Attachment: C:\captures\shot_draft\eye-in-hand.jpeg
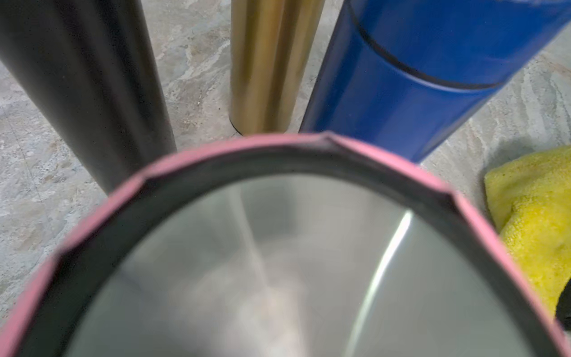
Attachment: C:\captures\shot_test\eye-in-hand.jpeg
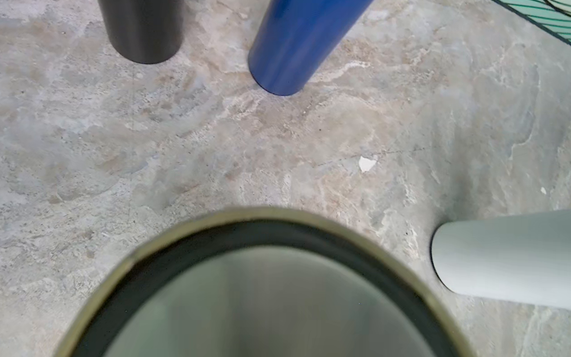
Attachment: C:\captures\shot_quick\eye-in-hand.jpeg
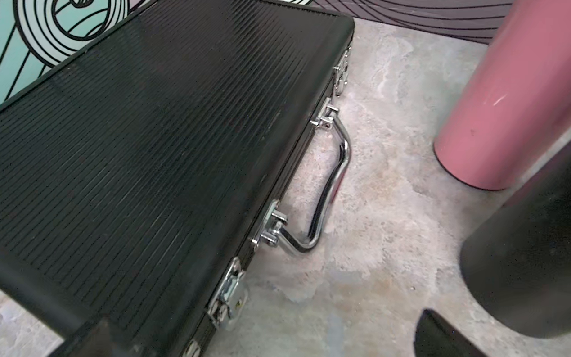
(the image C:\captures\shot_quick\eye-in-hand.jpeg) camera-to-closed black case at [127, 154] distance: 182 millimetres
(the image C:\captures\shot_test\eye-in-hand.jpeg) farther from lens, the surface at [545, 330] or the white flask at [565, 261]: The surface at [545, 330]
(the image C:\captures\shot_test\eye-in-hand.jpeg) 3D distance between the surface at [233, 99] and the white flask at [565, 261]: 270 millimetres
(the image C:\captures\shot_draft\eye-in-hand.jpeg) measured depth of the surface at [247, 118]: 274 millimetres
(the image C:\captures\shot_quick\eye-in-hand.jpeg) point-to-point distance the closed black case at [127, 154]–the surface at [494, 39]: 245 millimetres
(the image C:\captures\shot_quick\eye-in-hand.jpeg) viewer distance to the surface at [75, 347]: 74 millimetres
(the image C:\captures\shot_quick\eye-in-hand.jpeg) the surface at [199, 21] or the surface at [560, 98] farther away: The surface at [199, 21]
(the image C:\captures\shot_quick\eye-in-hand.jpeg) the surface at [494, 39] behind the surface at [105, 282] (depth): 57 millimetres
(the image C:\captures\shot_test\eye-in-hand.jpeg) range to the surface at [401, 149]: 339 millimetres
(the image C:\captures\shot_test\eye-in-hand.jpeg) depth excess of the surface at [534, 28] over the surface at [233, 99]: 191 millimetres
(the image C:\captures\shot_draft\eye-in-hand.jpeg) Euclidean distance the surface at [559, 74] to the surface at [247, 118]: 439 millimetres
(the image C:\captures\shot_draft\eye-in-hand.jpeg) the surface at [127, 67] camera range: 130 millimetres
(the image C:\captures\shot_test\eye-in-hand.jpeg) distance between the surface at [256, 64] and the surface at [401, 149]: 180 millimetres
